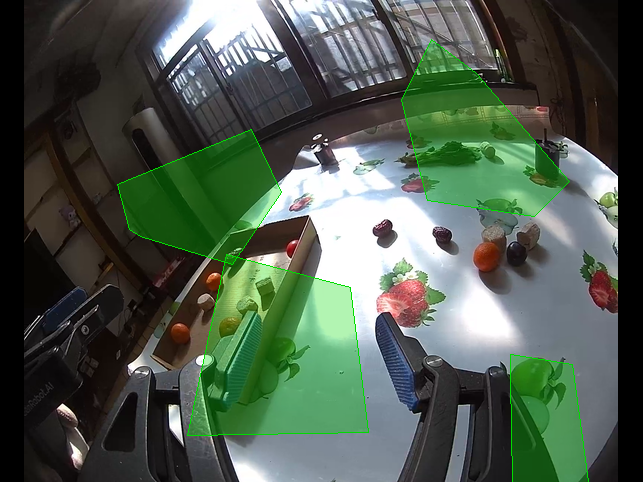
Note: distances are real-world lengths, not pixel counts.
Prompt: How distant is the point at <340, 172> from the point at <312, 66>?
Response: 112cm

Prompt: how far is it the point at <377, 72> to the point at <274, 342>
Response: 148cm

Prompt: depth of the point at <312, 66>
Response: 108cm

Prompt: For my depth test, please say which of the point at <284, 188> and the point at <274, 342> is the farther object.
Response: The point at <284, 188>

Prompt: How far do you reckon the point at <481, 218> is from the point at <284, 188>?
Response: 53cm

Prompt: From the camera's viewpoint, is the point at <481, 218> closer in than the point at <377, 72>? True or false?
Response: True

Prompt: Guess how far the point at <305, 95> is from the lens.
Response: 132cm

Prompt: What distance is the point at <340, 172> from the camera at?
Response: 58cm

